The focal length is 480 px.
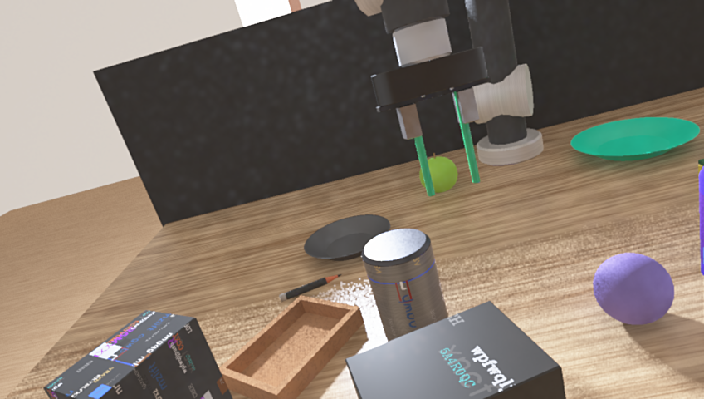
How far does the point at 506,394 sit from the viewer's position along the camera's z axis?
22.1 cm

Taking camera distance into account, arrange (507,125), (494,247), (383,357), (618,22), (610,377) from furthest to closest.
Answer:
(618,22) → (507,125) → (494,247) → (610,377) → (383,357)

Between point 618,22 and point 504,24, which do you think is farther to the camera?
point 618,22

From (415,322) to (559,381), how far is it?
27.3cm

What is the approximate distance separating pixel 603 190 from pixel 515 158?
20.8 cm

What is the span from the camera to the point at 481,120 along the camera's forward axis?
3.068ft

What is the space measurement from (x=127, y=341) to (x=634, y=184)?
2.299 feet

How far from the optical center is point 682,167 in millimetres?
724

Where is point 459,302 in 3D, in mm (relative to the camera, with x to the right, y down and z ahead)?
(126, 121, 564)

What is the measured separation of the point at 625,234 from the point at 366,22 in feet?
2.127

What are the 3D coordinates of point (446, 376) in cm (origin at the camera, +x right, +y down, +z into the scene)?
(4.6, 8.7, 23.7)

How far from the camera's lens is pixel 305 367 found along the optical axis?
0.501 m

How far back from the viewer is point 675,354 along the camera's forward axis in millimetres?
415

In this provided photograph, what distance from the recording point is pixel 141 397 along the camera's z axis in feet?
1.099

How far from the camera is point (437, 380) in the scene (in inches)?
9.31

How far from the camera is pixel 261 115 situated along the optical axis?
1.070 m

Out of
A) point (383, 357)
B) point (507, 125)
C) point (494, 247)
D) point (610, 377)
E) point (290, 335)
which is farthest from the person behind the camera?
point (507, 125)

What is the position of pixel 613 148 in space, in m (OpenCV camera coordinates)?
(0.463, -0.090, 0.850)

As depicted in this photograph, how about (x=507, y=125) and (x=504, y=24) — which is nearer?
(x=504, y=24)

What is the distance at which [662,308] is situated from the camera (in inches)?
16.84

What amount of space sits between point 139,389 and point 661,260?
537mm

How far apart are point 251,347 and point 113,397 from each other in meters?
0.250

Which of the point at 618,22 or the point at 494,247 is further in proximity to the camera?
the point at 618,22
